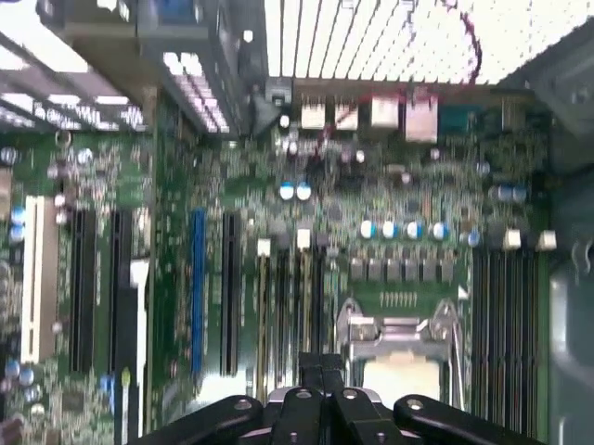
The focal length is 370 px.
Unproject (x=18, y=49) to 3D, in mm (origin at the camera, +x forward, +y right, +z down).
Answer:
(116, -88, -57)

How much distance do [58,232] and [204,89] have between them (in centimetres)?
12.7

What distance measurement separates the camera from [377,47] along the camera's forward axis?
146mm

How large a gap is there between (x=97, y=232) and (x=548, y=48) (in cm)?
23.2

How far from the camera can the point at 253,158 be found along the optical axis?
0.210 m

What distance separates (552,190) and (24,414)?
0.326m

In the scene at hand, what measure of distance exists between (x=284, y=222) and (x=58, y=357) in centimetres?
14.7

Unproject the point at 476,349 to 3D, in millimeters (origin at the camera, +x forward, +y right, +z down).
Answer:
(211, 105, 71)

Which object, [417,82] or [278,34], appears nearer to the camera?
[278,34]

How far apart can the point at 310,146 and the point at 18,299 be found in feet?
0.603

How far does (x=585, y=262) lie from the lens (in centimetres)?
19.3

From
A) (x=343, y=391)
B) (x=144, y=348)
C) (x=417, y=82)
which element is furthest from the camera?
(x=417, y=82)

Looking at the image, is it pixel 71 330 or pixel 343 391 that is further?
pixel 71 330

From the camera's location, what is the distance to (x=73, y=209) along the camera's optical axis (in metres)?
0.198

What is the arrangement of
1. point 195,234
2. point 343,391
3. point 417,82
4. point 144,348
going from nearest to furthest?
point 343,391, point 144,348, point 417,82, point 195,234

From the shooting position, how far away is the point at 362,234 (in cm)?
20.9

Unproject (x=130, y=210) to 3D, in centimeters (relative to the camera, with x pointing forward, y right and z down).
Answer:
(20.5, -9.2, -1.0)

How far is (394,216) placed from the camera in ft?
0.696

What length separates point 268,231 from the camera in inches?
8.18

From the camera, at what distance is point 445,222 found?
0.213 meters

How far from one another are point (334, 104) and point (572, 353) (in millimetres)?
192

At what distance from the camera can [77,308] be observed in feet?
0.645

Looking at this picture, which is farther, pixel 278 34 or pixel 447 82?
pixel 447 82
